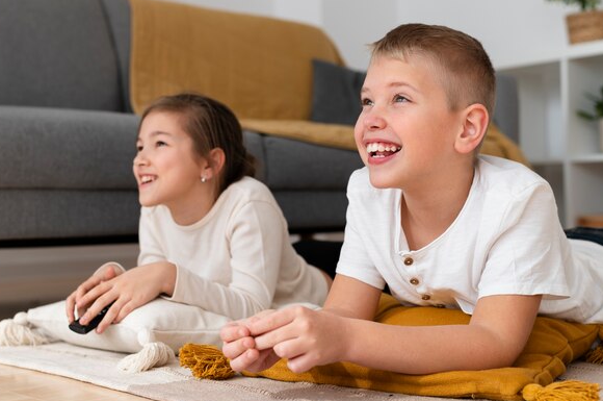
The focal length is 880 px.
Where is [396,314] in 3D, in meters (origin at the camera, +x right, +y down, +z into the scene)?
(0.15, 0.18, 1.43)

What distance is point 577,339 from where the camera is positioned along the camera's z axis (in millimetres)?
1408

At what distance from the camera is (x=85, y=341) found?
62.5 inches

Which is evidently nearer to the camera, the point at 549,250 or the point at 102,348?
the point at 549,250

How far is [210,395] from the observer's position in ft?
3.82

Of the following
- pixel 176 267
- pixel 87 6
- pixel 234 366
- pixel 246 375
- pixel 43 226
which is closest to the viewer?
pixel 234 366

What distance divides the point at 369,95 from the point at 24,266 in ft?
8.37

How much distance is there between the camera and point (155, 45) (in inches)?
125

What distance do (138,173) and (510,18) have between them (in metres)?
2.90

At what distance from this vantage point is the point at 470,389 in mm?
1113

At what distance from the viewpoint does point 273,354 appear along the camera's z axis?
1.12 metres

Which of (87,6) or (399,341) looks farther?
(87,6)

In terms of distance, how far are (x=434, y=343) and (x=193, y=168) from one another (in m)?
0.82

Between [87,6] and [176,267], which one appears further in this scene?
[87,6]

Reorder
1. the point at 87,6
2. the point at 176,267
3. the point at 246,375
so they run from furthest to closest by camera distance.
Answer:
the point at 87,6 → the point at 176,267 → the point at 246,375

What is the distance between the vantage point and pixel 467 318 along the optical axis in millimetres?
1345

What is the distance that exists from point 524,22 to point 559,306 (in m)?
3.01

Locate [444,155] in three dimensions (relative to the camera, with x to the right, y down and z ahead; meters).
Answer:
(0.20, -0.06, 1.25)

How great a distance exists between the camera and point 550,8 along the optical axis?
13.5 ft

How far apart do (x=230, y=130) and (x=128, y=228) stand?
0.55 m

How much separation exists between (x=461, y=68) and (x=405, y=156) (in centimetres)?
15

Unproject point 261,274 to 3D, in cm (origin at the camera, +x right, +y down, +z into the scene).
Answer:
(-8, 14, 171)

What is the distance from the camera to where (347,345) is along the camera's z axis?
1.10 metres
